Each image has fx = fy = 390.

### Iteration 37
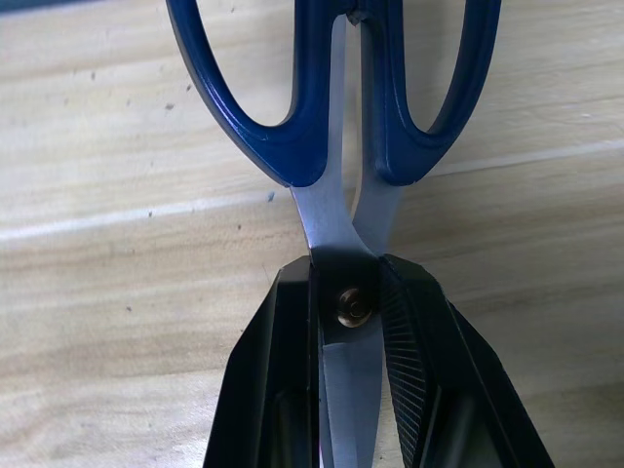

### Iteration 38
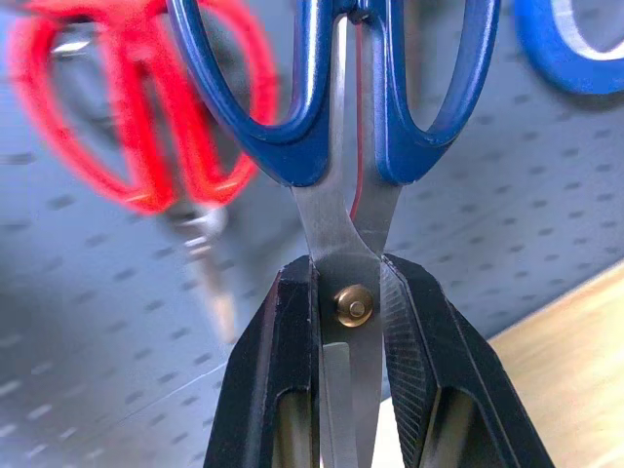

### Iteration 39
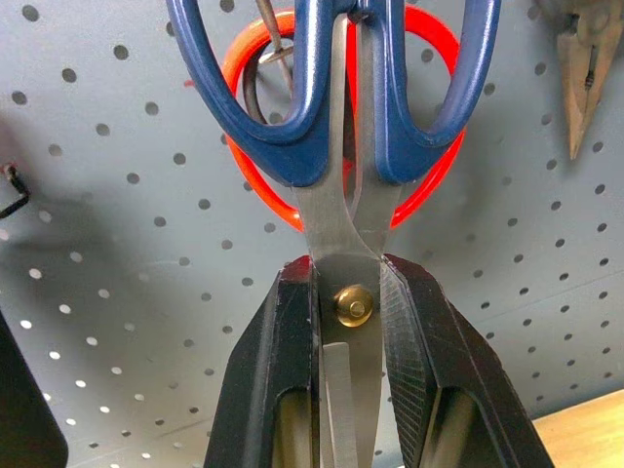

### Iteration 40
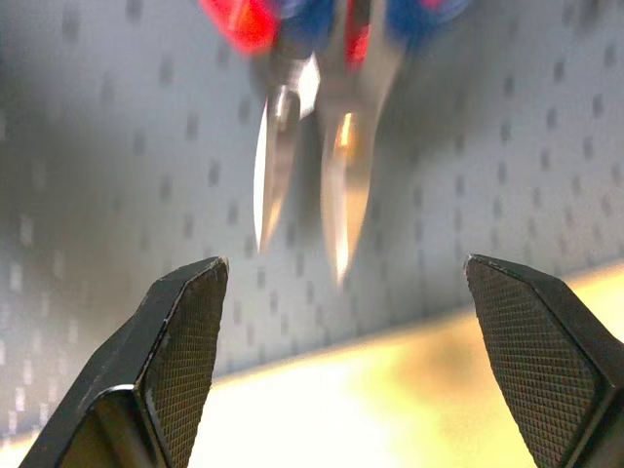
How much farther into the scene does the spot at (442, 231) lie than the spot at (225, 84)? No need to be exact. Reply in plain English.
The gap is 8 centimetres.
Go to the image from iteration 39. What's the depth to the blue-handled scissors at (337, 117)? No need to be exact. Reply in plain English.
It's about 8 centimetres away.
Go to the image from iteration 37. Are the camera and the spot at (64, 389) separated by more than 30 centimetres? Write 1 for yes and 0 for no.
0
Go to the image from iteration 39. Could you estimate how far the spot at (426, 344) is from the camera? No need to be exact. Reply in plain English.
About 7 centimetres.
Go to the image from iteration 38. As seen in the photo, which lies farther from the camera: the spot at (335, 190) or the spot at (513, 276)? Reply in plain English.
That's the spot at (513, 276).
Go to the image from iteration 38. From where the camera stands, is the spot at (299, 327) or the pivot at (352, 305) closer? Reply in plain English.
Closer: the spot at (299, 327)
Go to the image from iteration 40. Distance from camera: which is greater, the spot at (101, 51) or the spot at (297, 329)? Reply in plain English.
The spot at (297, 329) sits farther back.
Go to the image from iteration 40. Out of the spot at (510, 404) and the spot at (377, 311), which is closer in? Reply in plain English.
the spot at (510, 404)
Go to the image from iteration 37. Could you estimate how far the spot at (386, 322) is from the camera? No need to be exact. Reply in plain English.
Around 9 centimetres.
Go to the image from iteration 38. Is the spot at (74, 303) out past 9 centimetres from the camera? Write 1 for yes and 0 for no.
1
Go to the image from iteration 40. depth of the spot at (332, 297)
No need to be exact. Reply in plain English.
It's roughly 27 centimetres from the lens.
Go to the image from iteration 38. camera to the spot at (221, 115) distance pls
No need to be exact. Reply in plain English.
7 centimetres from the camera.
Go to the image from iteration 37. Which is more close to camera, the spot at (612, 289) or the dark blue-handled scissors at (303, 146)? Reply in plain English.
The dark blue-handled scissors at (303, 146) is closest.
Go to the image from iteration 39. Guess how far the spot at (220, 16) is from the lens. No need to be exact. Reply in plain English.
16 centimetres.
